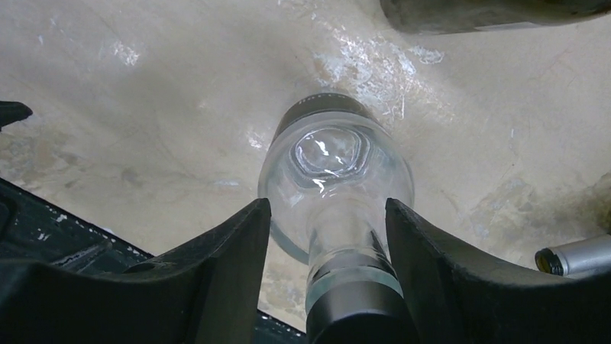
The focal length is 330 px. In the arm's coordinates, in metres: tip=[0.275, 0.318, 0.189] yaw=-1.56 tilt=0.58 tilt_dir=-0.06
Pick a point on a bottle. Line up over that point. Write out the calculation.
Bottle: at (437, 5)
Going straight down, the gripper lands at: (323, 196)
Error right in the image ≈ 0.059 m
Error up in the image ≈ 0.100 m
Image right, in the arm's axes = (cos(yaw), sin(yaw)) = (cos(-1.56), sin(-1.56)) = (0.011, -1.000)
Image up, in the arm's axes = (-sin(yaw), cos(yaw)) = (1.000, 0.011)
Move = error right × image right + error up × image up = 0.059 × (0.011, -1.000) + 0.100 × (1.000, 0.011) = (0.101, -0.058) m
Goal = tip + move = (0.275, 0.318) + (0.101, -0.058) = (0.376, 0.260) m
Length of the move = √(0.101² + (-0.058)²) = 0.116 m
Lined up already (within 0.02 m)? 0.116 ≥ 0.02, so no
